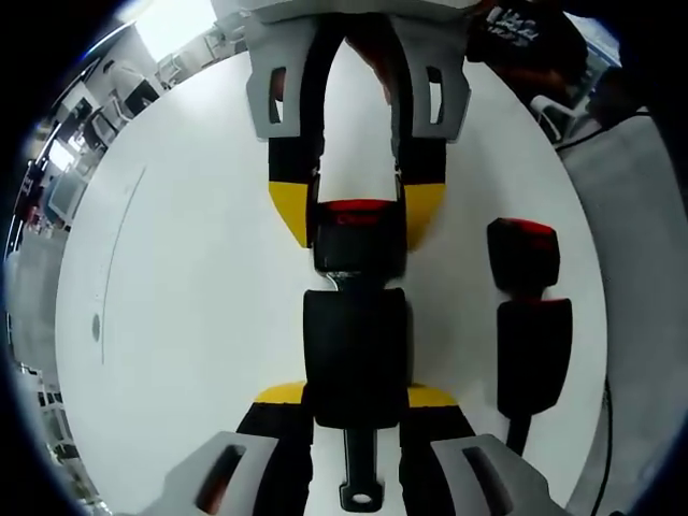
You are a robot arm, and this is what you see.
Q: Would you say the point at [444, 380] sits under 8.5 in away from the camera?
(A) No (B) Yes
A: B
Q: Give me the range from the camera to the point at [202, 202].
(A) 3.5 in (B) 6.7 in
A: B
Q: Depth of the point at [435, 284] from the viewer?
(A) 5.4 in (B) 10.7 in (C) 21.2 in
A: A
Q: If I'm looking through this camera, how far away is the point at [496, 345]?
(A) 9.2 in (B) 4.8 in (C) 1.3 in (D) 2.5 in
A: B
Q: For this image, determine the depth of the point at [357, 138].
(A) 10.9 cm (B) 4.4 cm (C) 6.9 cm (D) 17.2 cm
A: D
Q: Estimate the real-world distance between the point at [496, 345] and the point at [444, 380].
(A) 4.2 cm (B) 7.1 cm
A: A
